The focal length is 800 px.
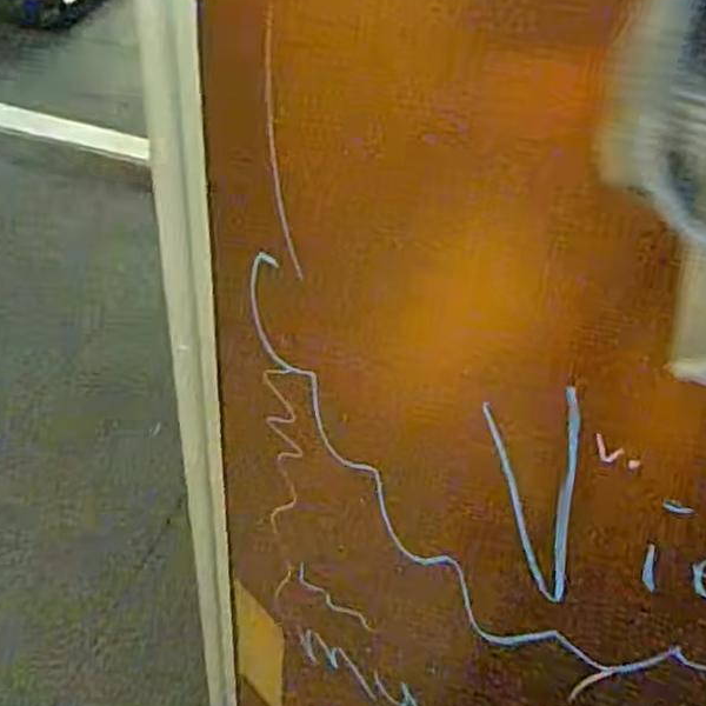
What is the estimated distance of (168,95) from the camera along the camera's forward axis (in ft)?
1.257

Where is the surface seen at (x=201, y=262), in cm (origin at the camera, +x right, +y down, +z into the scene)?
(-8.2, -4.9, 43.8)

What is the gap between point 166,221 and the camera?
0.437m

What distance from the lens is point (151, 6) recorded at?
360 millimetres

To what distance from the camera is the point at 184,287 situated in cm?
46.4

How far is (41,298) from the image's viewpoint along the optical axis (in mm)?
528

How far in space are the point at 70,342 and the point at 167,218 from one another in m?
0.158

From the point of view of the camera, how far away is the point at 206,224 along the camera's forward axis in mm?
418

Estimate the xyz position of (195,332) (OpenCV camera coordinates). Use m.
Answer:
(-0.094, -0.012, 0.481)

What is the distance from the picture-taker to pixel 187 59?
36.1cm

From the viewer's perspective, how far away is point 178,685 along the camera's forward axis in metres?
0.588

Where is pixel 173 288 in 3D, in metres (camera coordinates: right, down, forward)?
(-0.105, -0.037, 0.471)

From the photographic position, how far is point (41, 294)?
0.528 m
